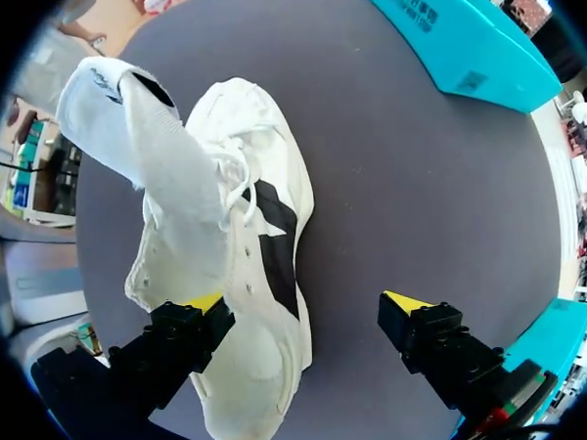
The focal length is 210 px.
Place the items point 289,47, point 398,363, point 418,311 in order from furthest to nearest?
point 289,47, point 398,363, point 418,311

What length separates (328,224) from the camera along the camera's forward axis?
7.30 inches

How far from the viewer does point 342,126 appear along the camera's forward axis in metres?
0.192

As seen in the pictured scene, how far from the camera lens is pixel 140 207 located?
207 millimetres

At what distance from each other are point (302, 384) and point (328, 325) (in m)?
0.084

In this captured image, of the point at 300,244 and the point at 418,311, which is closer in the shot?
the point at 418,311

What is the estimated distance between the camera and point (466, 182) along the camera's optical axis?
0.571 ft

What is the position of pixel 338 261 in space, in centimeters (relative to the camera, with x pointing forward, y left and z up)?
(18.2, -4.1, -3.8)

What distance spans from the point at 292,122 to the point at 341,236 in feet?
0.411

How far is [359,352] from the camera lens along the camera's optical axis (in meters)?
0.171

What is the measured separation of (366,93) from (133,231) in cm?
32.9

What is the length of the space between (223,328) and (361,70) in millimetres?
289

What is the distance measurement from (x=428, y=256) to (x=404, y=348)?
0.138 meters

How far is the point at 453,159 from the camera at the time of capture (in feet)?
0.583

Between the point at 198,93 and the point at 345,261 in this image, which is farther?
the point at 198,93

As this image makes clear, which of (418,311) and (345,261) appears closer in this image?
(418,311)

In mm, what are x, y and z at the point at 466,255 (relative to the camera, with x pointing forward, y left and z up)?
(168, -191, -40)

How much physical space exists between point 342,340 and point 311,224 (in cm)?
12.0

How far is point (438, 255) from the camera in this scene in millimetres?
172

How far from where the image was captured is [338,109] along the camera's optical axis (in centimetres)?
19.4

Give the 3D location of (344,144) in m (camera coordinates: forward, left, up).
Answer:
(0.190, -0.050, 0.075)

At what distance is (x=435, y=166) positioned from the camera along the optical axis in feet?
0.589

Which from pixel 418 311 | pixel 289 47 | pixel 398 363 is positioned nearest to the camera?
pixel 418 311
